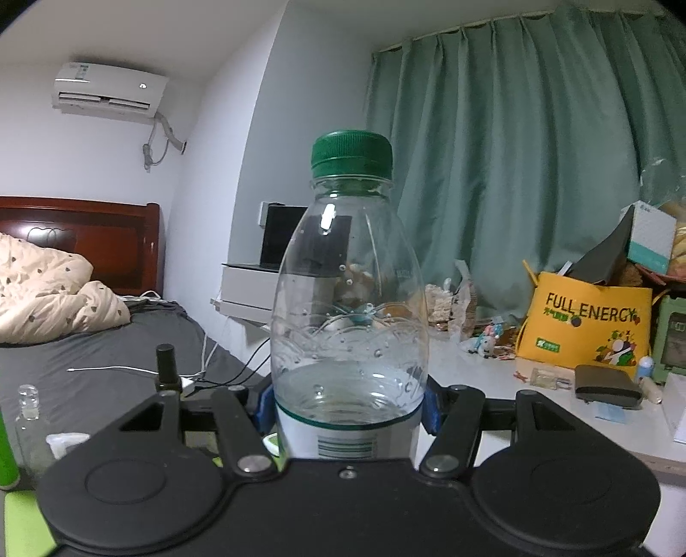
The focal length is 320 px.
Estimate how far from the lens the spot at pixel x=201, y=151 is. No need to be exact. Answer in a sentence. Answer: That's 145 cm.
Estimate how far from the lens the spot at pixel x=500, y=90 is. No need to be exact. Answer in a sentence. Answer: That's 94 cm.
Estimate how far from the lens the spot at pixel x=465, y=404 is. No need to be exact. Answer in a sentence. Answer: That's 9 cm.
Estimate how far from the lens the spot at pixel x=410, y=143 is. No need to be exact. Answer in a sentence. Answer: That's 125 cm.
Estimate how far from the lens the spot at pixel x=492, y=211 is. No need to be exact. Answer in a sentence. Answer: That's 102 cm.
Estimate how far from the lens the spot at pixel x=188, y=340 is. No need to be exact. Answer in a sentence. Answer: That's 101 cm.
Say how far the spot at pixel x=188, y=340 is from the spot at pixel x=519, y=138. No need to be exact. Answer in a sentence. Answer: That's roughly 138 cm.
